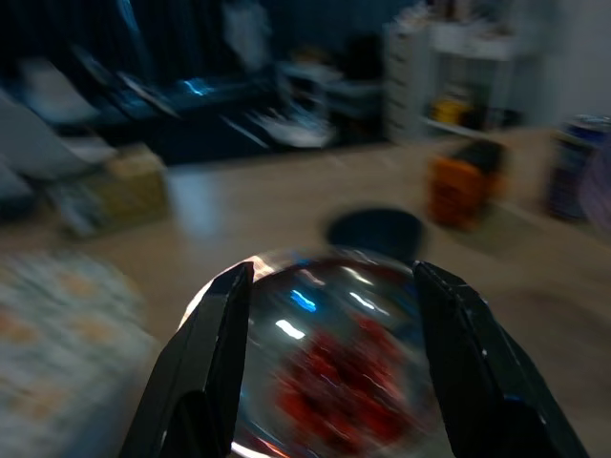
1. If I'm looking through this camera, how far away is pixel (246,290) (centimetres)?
~9.9 centimetres
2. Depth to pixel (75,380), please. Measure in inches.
~7.9 inches
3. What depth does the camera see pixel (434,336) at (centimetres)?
~9.2 centimetres
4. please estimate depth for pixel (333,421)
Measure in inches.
~8.4 inches
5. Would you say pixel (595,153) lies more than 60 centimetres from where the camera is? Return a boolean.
False
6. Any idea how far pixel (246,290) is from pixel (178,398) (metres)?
~0.038 metres
